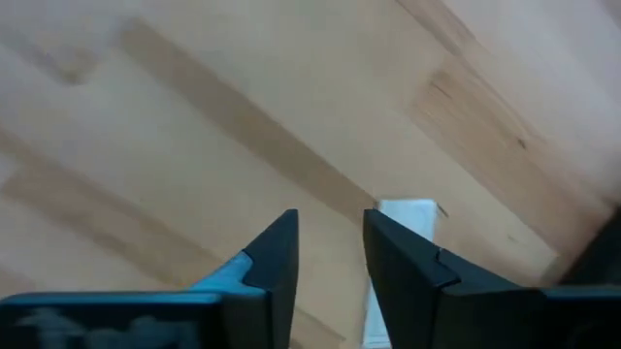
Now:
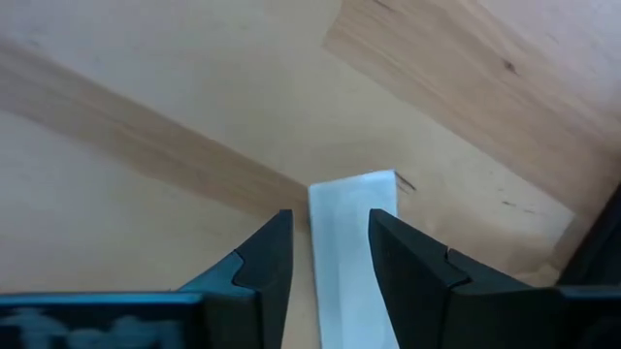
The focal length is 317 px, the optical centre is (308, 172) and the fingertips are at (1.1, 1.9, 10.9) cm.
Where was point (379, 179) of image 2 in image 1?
[424, 204]
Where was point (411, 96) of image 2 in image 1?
[454, 153]
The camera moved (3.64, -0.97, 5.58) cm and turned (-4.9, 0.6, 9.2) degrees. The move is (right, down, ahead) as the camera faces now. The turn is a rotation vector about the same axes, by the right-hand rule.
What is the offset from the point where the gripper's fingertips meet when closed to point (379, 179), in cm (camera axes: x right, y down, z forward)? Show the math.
In image 1: (424, 204)
Lens distortion: small
With the camera's turn undone = (424, 204) rotated by (4.9, -0.6, -9.2) degrees = (421, 158)
Parallax in x = 421 − 379 = 42 px
Pixels from centre = 421 − 308 = 113 px
Depth = (focal length × move right − pixels from centre × move ahead) / parallax = (317 × 3.64 − 113 × 5.58) / 42 = (1153.88 − 630.54) / 42 = 523.34 / 42 = 12.5 cm
Right of the camera = (x − centre x) × depth / focal length = (379 − 308) × 12.5 / 317 = 2.8 cm
Down from the camera = (y − centre y) × depth / focal length = (179 − 172) × 12.5 / 317 = 0.3 cm
From the fingertips = (right, down, depth) − fingertips = (2.8, 0.3, 12.5) − (1.1, 1.9, 10.9) = (1.7, -1.6, 1.6) cm
Would the fingertips close on that exact spot? no
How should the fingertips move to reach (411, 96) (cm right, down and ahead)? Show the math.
In image 1: (454, 153)
Lens distortion: small
With the camera's turn undone = (454, 153) rotated by (4.9, -0.6, -9.2) degrees = (445, 103)
Parallax in x = 445 − 411 = 34 px
Pixels from centre = 445 − 308 = 137 px
Depth = (focal length × move right − pixels from centre × move ahead) / parallax = (317 × 3.64 − 137 × 5.58) / 34 = (1153.88 − 764.46) / 34 = 389.42 / 34 = 11.5 cm
Right of the camera = (x − centre x) × depth / focal length = (411 − 308) × 11.5 / 317 = 3.7 cm
Down from the camera = (y − centre y) × depth / focal length = (96 − 172) × 11.5 / 317 = -2.8 cm
From the fingertips = (right, down, depth) − fingertips = (3.7, -2.8, 11.5) − (1.1, 1.9, 10.9) = (2.6, -4.7, 0.6) cm
Would the fingertips close on that exact spot? no
